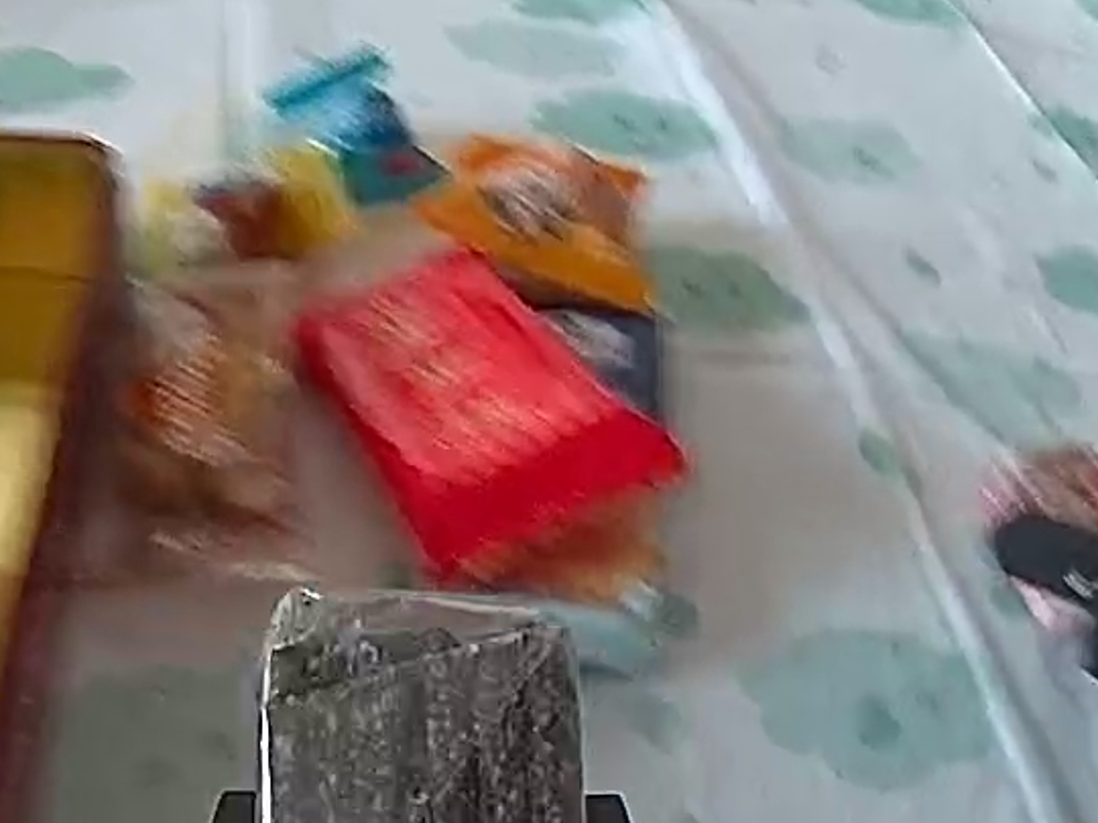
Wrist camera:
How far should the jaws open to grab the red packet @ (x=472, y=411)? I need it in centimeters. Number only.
5
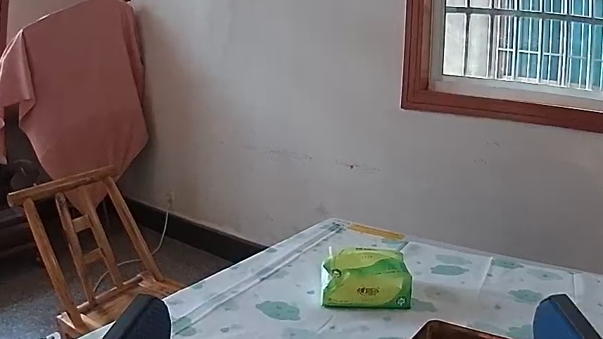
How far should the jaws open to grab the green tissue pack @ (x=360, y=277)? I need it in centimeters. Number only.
9
